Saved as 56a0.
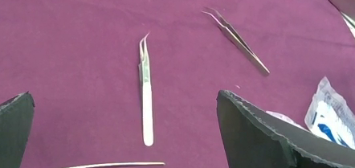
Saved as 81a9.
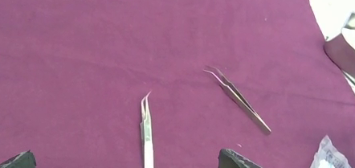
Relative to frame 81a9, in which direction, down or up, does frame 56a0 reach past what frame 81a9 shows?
down
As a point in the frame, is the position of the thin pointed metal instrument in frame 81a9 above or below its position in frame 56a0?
below
